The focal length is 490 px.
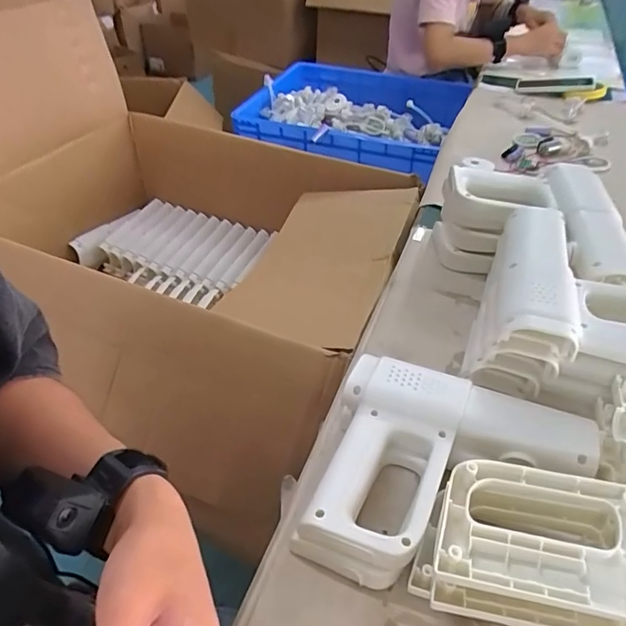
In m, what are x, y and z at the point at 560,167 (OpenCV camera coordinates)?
(0.298, -0.175, 0.584)

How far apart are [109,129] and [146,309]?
580 millimetres

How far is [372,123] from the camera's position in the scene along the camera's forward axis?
1.210 meters

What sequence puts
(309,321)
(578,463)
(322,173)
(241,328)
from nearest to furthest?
(578,463) → (241,328) → (309,321) → (322,173)

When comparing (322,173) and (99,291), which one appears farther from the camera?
(322,173)

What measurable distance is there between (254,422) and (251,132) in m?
0.828

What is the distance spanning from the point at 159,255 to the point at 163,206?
0.188 metres

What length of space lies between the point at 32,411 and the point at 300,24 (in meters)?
2.195

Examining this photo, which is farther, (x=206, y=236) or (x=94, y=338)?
(x=206, y=236)

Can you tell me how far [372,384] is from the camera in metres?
0.428

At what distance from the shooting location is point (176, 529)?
0.281m

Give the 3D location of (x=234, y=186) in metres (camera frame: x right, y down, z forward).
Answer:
(-0.172, -0.275, 1.058)

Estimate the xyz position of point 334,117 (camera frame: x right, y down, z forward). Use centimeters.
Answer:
(5.4, -48.9, 121.4)

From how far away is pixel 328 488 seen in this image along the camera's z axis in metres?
0.363

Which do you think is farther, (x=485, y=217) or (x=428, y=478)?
(x=485, y=217)

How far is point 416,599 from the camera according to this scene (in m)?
0.357

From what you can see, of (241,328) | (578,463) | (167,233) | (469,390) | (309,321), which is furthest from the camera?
(167,233)

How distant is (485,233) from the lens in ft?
1.952

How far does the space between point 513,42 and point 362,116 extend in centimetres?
45.0

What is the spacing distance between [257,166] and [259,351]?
1.859 feet

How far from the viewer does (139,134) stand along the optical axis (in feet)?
3.415

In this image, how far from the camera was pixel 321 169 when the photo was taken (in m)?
0.920

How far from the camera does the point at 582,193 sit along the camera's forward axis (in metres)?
0.534
